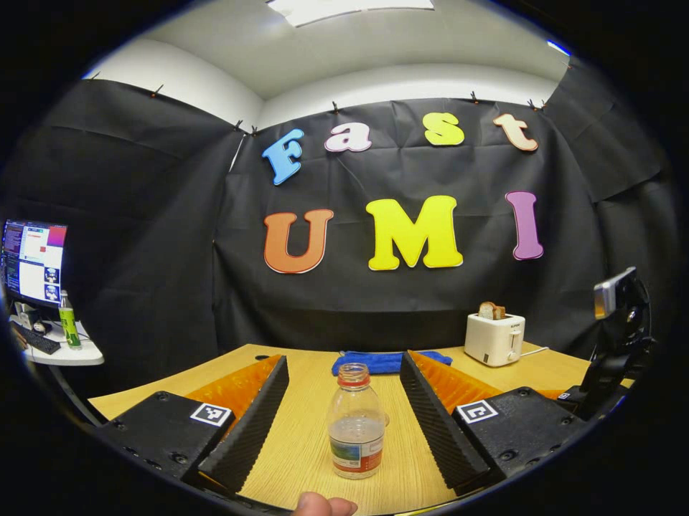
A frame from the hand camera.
Operator: Measure the surface at (395, 373) to the surface at (397, 291), straight line. Use mm. Answer in JSON.
Robot: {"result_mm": 295}
Operator: How far off is the surface at (187, 123) from the surface at (428, 391)? Use mm. Answer in JSON.
Robot: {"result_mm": 1356}
Operator: I want to know how far the surface at (378, 98) is from the camera. Use mm. Answer in JSON.
Robot: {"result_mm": 1057}
Operator: The surface at (327, 110) is how far from the surface at (291, 193)? Use mm. Answer in JSON.
Robot: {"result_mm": 624}
Operator: Compute the depth of the surface at (187, 123) in camera coordinates. Use mm. Answer in JSON.
Robot: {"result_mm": 749}
